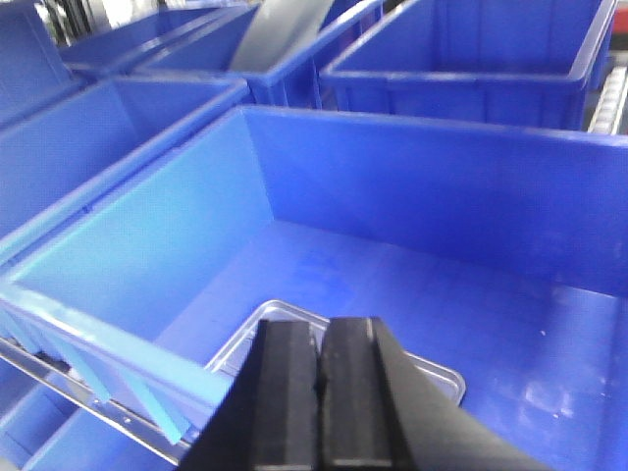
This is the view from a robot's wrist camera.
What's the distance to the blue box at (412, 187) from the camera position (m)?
I'd say 0.520 meters.
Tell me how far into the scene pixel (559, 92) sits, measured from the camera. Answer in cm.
Around 53.6 centimeters.
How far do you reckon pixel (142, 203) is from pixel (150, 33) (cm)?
~93.3 centimeters
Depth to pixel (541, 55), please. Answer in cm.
Close to 90.0 centimeters.
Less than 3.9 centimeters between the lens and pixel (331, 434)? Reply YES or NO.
NO.
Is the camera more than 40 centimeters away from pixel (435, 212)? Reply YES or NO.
YES.
